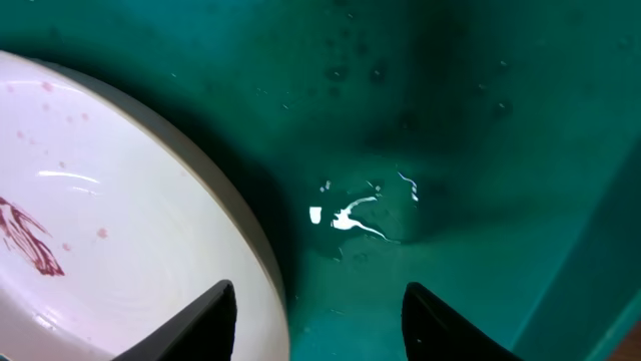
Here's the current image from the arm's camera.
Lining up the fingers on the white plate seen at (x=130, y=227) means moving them 7.2cm to the left and 0.3cm up.
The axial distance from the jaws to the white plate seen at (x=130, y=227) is 3.2cm.
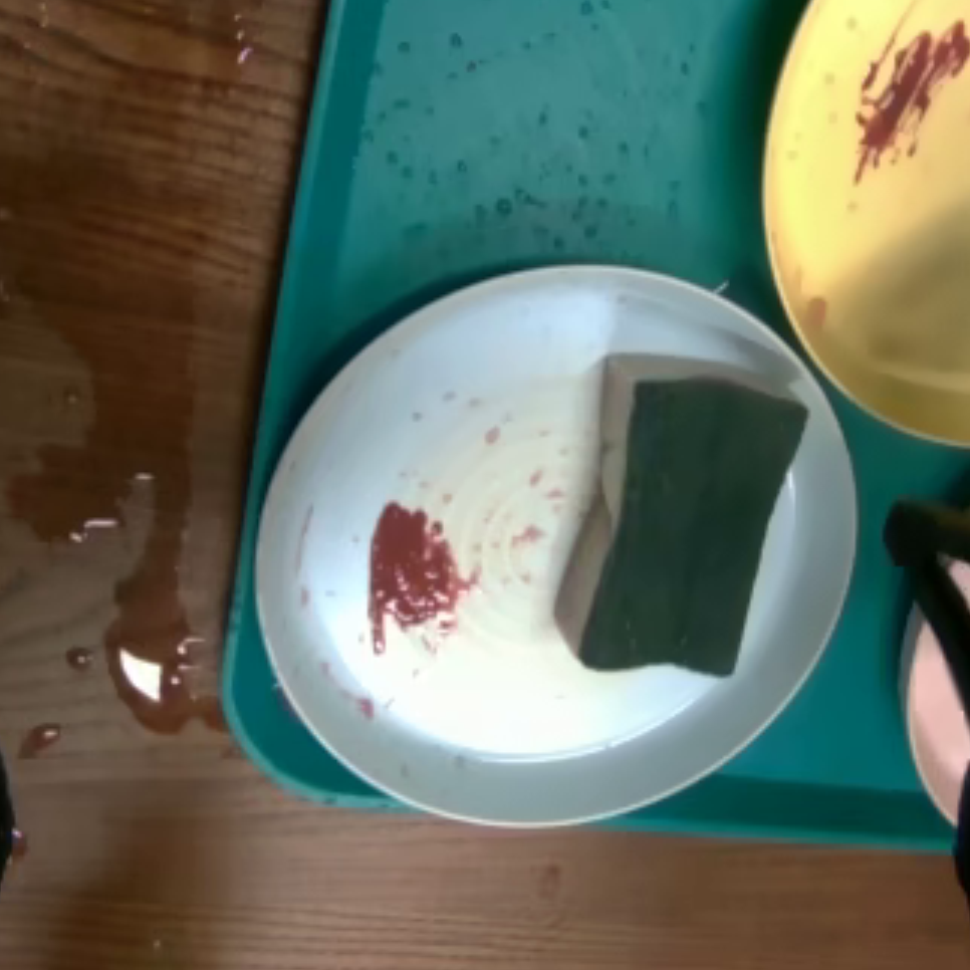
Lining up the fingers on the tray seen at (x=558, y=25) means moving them 2.1cm to the right and 5.5cm up.
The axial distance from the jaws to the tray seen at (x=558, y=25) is 21.9cm.
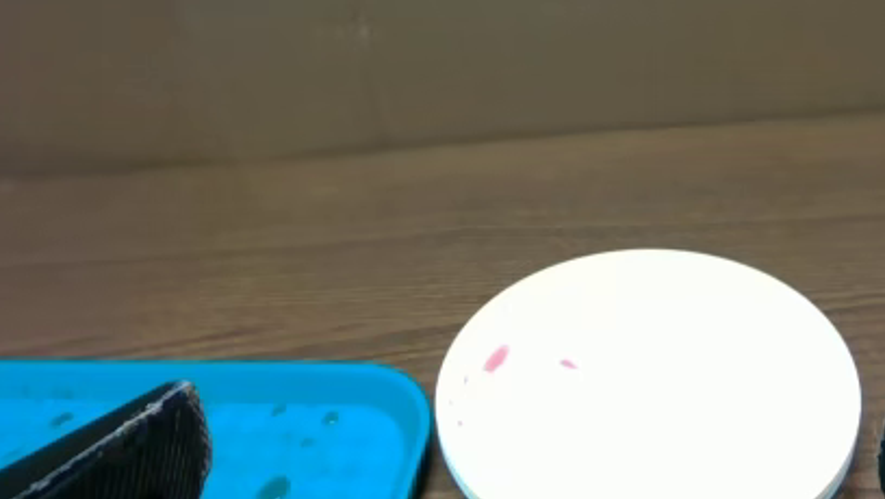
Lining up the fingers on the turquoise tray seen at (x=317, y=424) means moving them 10.9cm to the left and 18.5cm down.
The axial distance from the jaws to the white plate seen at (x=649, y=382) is 18.6cm.
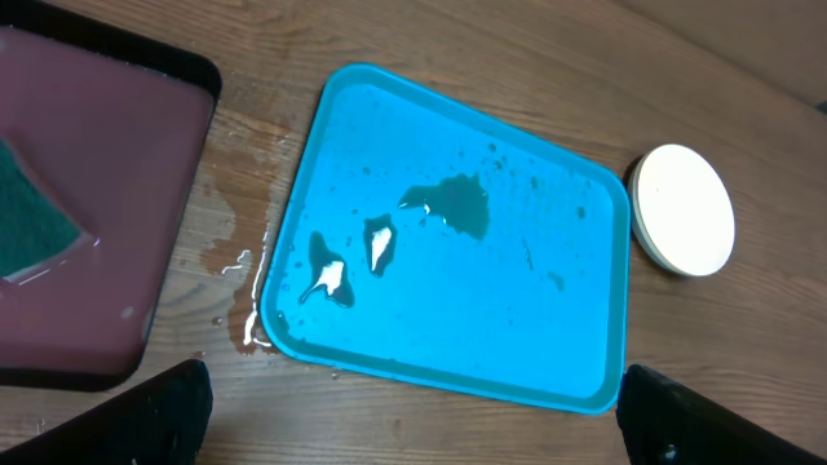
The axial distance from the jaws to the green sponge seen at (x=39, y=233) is 18.9cm.
